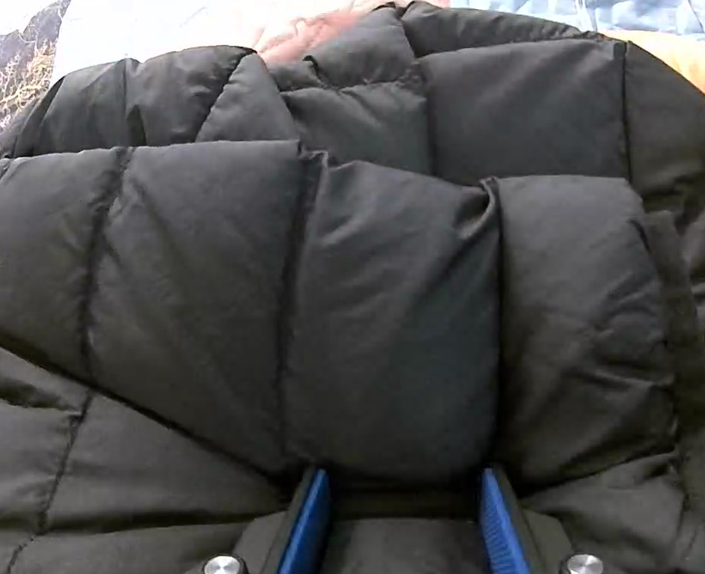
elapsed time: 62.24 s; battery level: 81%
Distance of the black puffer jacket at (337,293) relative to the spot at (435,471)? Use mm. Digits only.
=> 46
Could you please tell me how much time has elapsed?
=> The elapsed time is 62.24 s.
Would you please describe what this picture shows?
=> A gripper with blue-lined fingers is pointed at a dark, quilted puffer garment that is folded over itself, with some lighter fabrics visible behind it.
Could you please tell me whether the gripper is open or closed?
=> It is open.
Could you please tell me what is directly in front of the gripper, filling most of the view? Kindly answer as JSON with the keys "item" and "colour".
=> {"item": "quilted, padded fabric", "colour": "black"}
